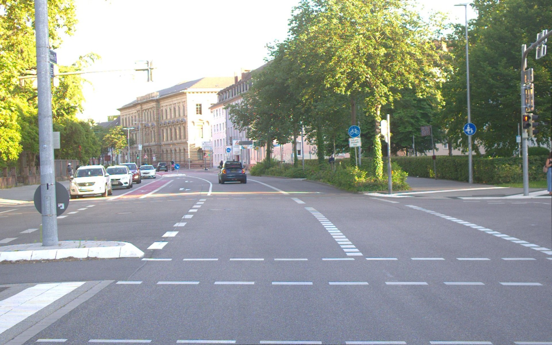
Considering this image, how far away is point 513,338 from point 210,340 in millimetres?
2621

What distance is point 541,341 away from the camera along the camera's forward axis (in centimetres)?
830

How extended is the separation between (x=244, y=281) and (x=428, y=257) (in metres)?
4.22

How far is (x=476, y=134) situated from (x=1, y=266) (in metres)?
35.1

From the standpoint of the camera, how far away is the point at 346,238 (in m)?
19.2

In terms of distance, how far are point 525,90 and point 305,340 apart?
38696mm

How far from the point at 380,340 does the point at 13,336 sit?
10.4 ft

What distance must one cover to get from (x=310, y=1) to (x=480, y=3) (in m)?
11.0

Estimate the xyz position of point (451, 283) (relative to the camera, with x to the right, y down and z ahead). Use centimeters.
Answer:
(220, 141, 1221)

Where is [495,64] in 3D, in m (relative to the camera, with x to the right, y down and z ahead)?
(10.33, -4.83, 45.95)

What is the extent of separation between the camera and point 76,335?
8506 millimetres

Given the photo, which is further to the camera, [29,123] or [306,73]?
[29,123]

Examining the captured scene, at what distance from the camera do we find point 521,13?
46.2 m

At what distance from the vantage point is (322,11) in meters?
50.5

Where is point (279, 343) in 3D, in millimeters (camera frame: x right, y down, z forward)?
(42, 1447, 8198)

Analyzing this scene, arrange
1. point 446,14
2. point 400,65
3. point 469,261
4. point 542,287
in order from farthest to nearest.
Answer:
point 400,65 → point 446,14 → point 469,261 → point 542,287

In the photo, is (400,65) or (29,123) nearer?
(400,65)

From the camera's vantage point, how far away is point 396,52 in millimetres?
41679

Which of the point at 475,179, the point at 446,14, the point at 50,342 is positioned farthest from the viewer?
the point at 475,179

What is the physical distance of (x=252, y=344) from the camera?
8.12m

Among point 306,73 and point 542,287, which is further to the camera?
point 306,73

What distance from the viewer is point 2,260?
15445 millimetres

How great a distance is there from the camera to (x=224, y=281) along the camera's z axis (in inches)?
486
